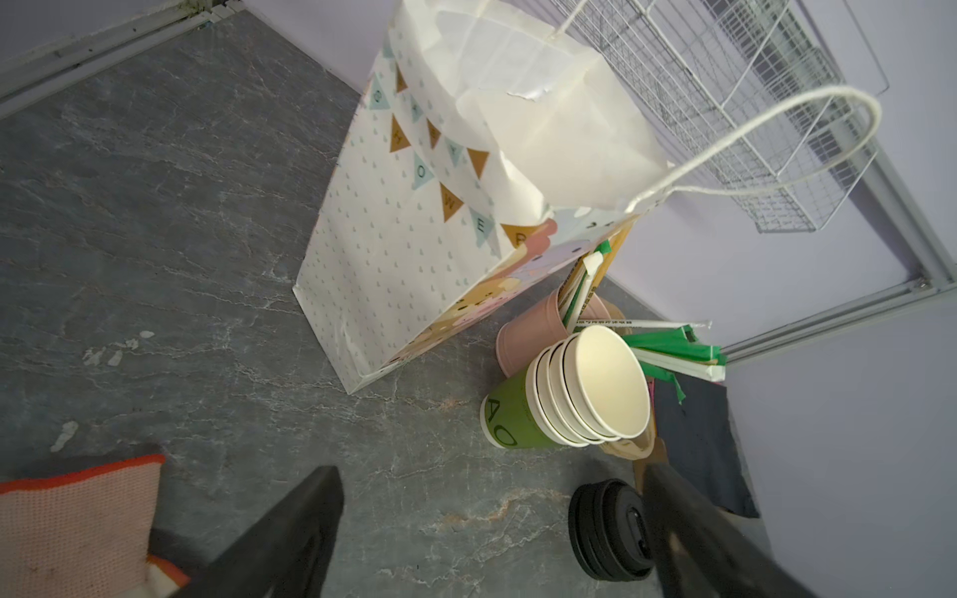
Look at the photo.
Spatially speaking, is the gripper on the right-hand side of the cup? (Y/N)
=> N.
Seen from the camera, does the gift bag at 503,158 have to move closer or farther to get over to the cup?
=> farther
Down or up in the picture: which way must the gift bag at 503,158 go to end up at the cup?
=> down
